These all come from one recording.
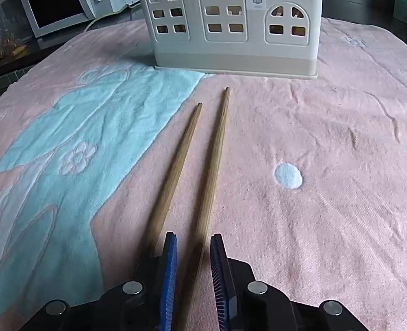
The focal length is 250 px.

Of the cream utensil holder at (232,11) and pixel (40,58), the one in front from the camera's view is the cream utensil holder at (232,11).
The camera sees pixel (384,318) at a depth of nine centimetres.
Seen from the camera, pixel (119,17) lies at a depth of sixty-eight centimetres.
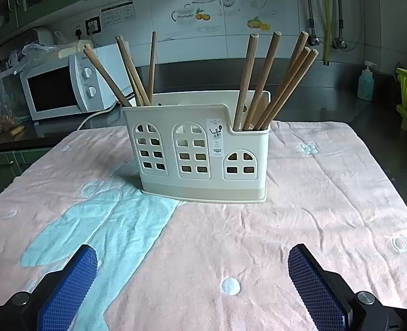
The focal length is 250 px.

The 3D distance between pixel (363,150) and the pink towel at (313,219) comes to twenty-seven centimetres.
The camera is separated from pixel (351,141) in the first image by seventeen centimetres.
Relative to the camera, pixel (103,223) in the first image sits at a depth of fifteen centimetres.
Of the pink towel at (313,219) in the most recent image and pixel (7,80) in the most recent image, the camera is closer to the pink towel at (313,219) in the most recent image.
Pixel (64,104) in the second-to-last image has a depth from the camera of twenty-seven centimetres.
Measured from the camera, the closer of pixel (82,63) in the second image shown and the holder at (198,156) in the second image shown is the holder at (198,156) in the second image shown.
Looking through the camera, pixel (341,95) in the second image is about ninety centimetres away.
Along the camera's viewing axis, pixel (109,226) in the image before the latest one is fifteen centimetres out.
